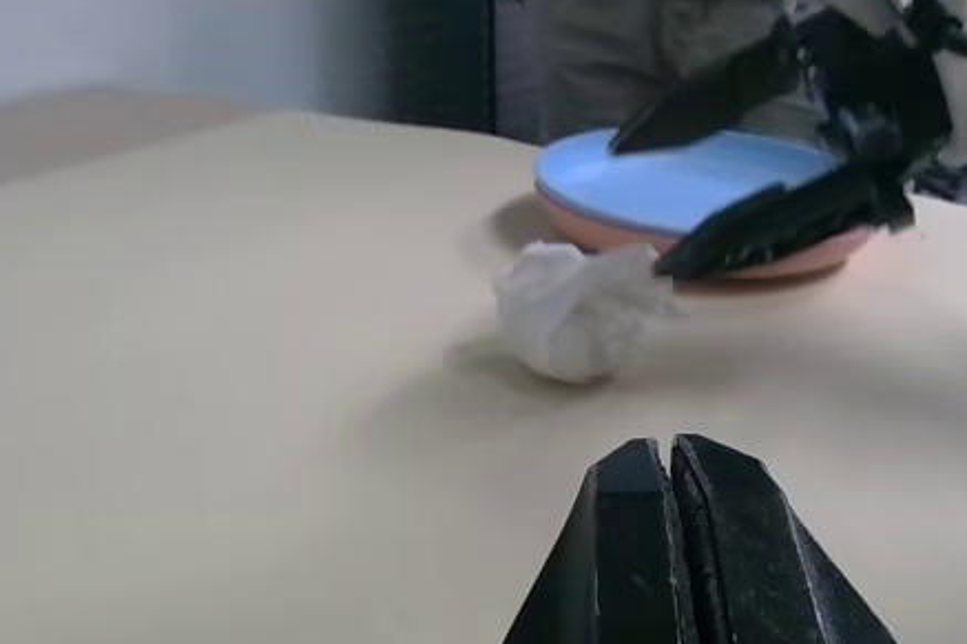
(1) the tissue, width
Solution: ~0.057m
